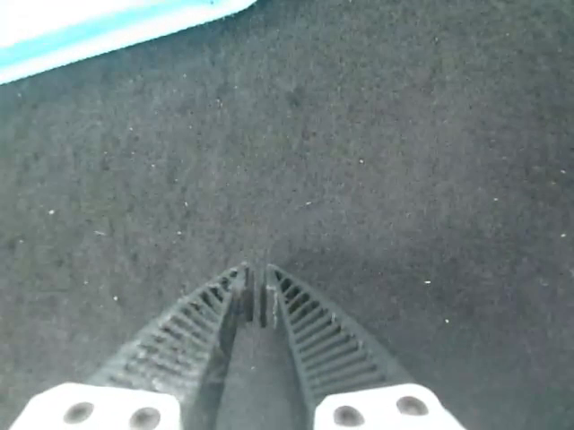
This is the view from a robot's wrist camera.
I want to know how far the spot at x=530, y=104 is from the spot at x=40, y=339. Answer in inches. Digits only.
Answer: 7.8
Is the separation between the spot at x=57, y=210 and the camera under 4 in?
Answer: no
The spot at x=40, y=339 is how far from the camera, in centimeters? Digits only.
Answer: 14.9
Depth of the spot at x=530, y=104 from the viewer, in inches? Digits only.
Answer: 5.8
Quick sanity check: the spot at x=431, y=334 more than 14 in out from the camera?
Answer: no
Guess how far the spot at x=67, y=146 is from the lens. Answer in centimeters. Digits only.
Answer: 15.3
